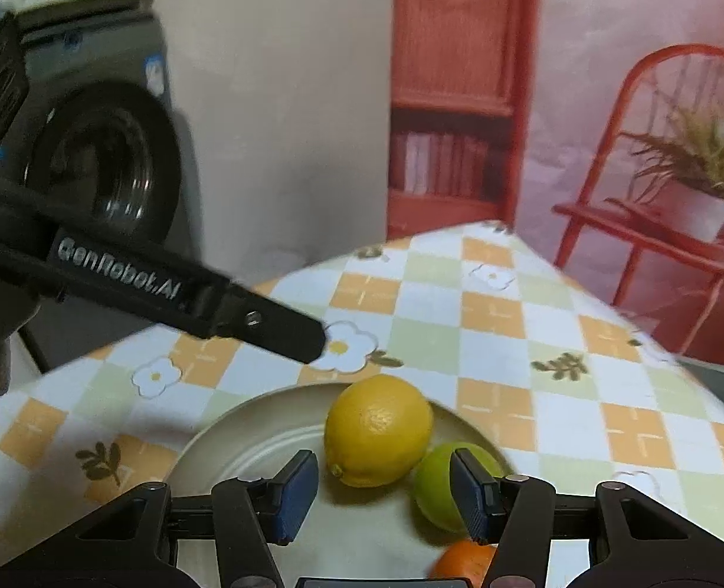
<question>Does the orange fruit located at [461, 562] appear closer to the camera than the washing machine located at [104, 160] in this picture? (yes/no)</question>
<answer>Yes</answer>
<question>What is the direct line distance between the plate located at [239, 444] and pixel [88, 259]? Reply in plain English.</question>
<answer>174 millimetres or so.</answer>
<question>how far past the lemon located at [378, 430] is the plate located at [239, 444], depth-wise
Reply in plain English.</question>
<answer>About 31 millimetres.</answer>
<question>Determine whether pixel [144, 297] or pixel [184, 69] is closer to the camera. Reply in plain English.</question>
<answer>Pixel [144, 297] is closer to the camera.</answer>
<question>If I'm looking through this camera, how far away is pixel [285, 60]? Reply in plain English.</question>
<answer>Around 922 millimetres.</answer>
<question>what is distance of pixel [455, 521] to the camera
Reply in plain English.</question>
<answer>I'd estimate 186 millimetres.</answer>
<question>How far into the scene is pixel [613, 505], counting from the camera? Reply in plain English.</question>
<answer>I'd estimate 70 millimetres.</answer>
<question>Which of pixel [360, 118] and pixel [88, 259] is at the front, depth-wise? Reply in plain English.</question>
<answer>pixel [88, 259]</answer>
